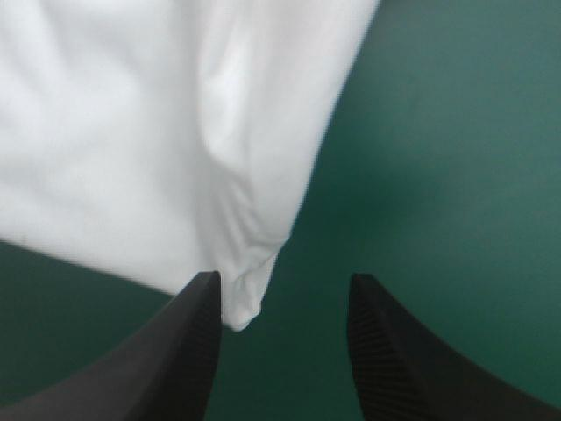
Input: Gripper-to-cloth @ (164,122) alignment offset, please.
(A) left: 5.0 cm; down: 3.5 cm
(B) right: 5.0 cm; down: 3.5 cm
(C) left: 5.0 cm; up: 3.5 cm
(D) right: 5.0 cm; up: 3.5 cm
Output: C
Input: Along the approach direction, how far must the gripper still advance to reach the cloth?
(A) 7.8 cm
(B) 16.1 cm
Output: A
